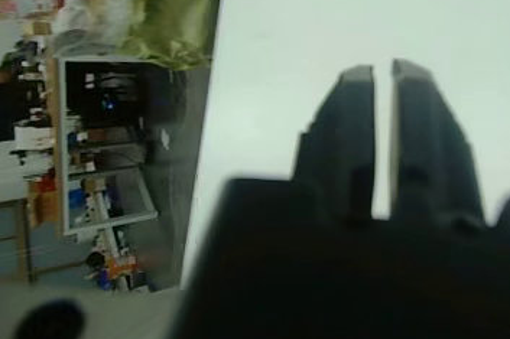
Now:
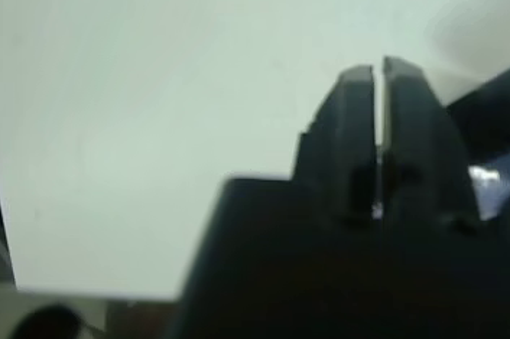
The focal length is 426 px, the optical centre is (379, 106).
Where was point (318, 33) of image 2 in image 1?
out of view
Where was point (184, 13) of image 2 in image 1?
[447, 65]
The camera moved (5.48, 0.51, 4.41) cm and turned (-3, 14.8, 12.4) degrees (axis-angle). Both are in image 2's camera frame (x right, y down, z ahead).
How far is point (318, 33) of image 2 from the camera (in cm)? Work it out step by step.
In image 1: out of view, so can't triangulate
Depth by eye ≈ 14.6 cm
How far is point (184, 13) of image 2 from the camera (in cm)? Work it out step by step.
In image 1: (447, 65)
Lens distortion: small
Without the rotation = (447, 65) rotated by (3, -14.8, -12.4) degrees = (324, 41)
Disparity in x = 324 − 184 = 140 px
Pixels from centre = 324 − 379 = -55 px
Depth = (focal length × move right − pixels from centre × move ahead) / disparity = (426 × 5.48 − (-55) × 4.41) / 140 = (2334.48 − (-242.55)) / 140 = 2577.03 / 140 = 18.4 cm
